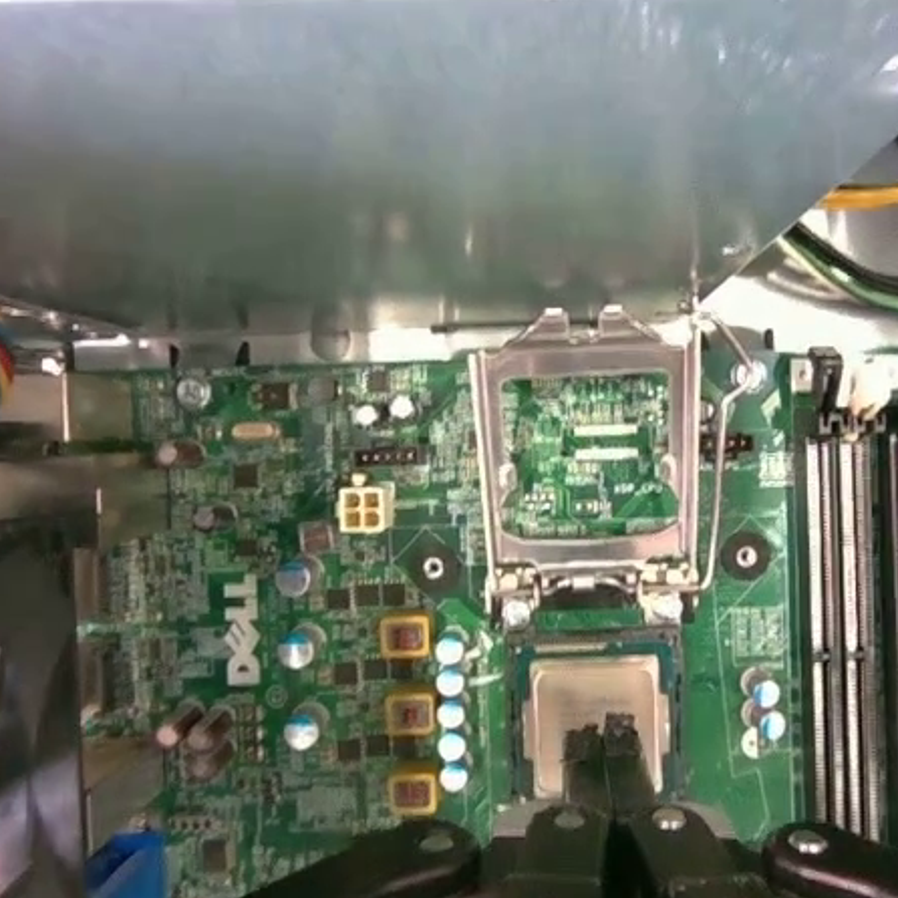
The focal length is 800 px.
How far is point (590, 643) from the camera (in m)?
0.189
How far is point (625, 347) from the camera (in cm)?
16.7
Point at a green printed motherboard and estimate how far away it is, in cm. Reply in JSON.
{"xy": [323, 657], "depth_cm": 19.1}
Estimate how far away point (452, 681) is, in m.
0.183
